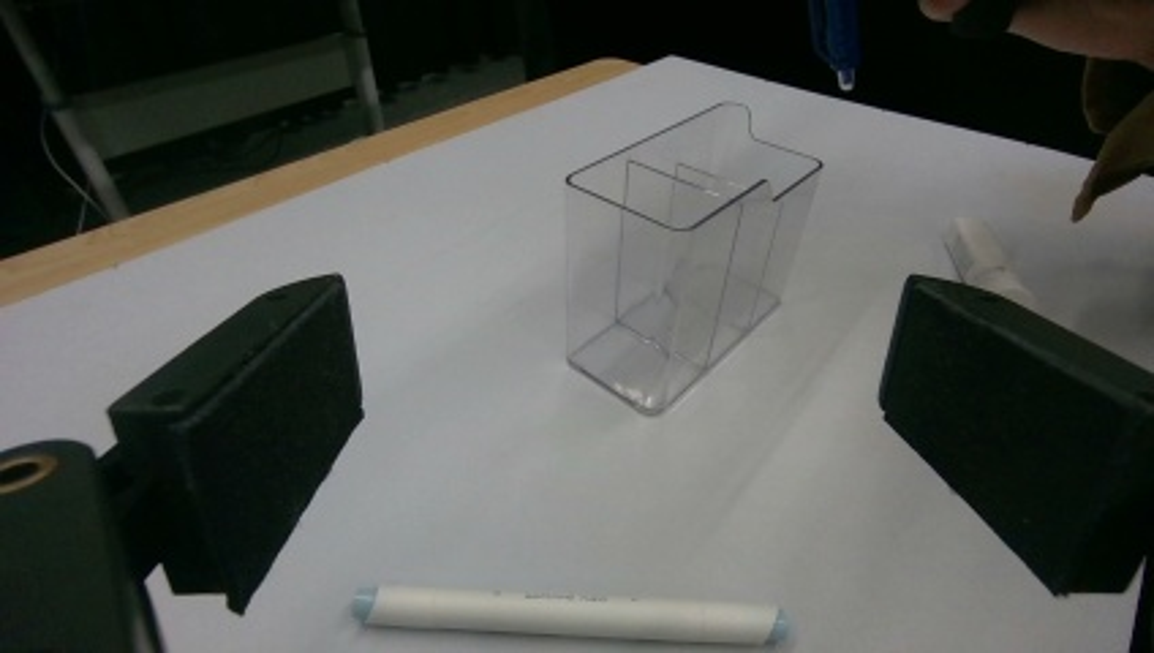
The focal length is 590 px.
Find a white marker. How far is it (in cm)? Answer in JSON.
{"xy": [660, 618], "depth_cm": 19.9}
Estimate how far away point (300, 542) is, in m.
0.230
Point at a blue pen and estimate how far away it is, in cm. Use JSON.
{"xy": [834, 39], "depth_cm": 23.1}
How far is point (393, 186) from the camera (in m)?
0.449
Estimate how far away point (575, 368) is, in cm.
30.3
